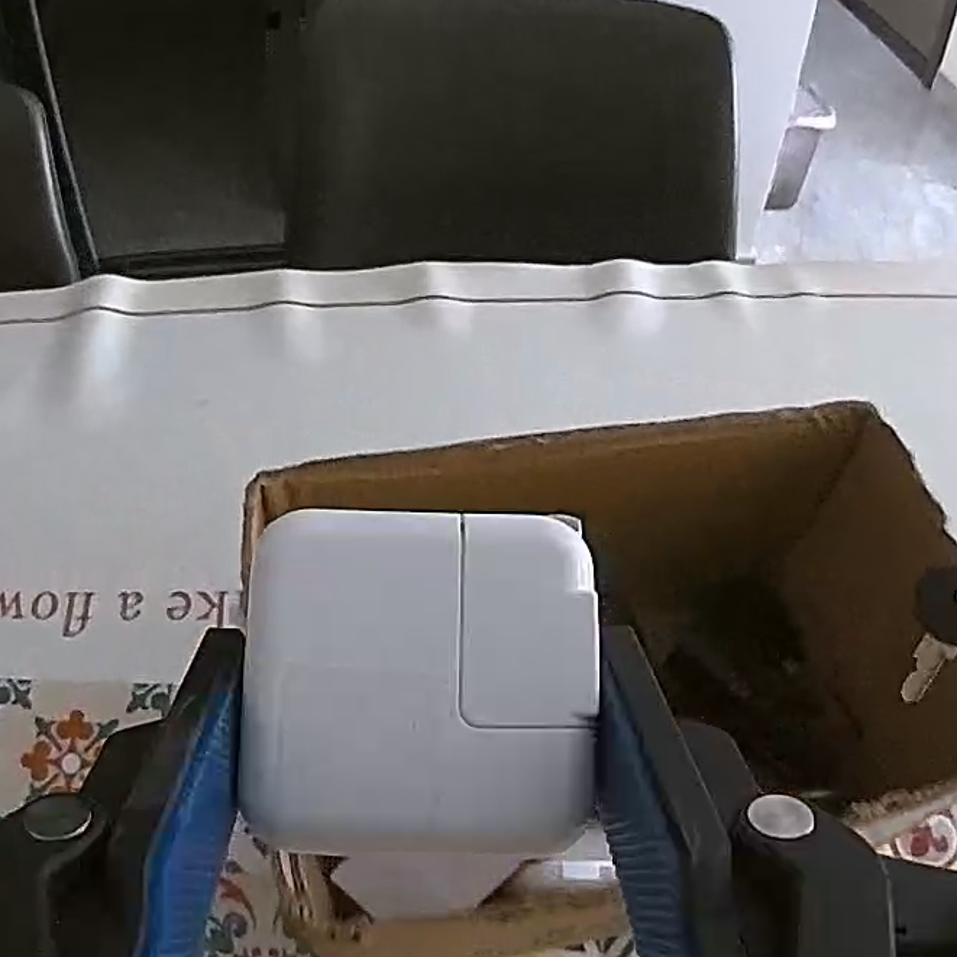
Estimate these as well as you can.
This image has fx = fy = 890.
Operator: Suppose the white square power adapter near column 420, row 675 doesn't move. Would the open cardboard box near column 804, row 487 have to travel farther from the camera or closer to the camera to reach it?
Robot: Closer
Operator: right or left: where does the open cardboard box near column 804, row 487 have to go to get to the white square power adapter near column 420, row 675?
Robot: Left
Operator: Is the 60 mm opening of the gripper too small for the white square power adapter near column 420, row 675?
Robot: No
